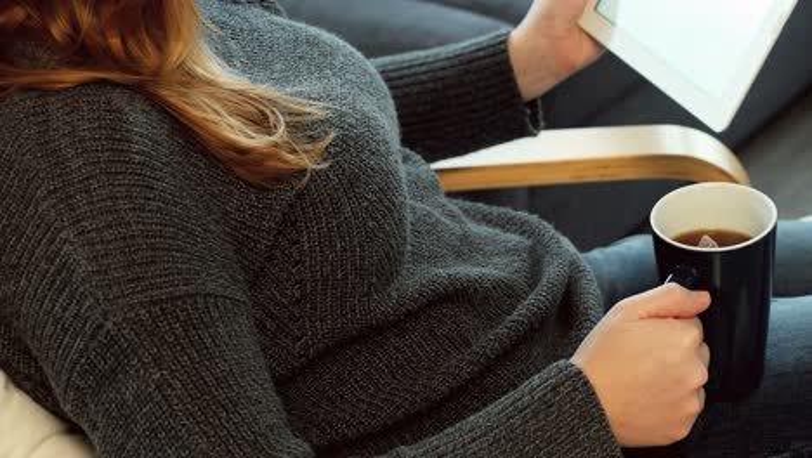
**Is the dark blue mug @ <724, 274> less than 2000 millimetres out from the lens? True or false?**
true

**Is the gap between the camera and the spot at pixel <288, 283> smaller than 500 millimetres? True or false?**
false

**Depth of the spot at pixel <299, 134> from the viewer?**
around 1154 millimetres

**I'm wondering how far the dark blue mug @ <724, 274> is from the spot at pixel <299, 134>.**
around 277 millimetres

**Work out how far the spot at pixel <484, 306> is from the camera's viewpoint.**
around 1245 millimetres

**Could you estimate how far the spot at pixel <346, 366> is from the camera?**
around 1176 millimetres

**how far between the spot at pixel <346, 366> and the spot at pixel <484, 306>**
around 120 millimetres

